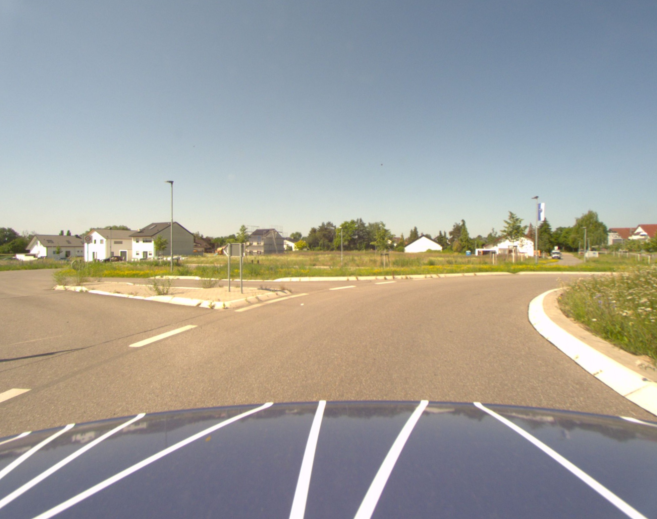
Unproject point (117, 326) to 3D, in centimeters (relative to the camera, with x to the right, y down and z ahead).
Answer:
(-489, 154, 692)

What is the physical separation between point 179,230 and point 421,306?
70.9m

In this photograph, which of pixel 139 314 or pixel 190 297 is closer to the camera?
pixel 139 314

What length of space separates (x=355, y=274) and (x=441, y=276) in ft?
18.2

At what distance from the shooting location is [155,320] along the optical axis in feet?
24.7

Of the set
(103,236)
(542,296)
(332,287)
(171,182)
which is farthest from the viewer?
(103,236)

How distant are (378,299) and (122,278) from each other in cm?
1968

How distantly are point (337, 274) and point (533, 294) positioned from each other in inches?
366

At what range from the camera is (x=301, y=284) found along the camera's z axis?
1544cm

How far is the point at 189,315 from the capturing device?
808cm

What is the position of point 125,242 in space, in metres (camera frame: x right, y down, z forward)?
(-50.52, -4.36, 73.90)

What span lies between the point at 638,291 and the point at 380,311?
20.0 ft

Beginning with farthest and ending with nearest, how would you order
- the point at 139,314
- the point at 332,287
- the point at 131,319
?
the point at 332,287 → the point at 139,314 → the point at 131,319

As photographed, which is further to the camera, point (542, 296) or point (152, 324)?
point (542, 296)

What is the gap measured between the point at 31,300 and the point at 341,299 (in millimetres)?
11733

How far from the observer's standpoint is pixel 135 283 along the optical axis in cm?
1772

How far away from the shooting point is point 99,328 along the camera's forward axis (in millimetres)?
6755

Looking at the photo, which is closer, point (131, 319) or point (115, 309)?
point (131, 319)

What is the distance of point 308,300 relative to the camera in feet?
33.2

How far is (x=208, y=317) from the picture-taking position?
306 inches

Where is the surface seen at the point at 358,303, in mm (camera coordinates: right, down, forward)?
(931, 1388, 9645)

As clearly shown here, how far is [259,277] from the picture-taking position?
663 inches

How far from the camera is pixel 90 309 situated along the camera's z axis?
9105 mm
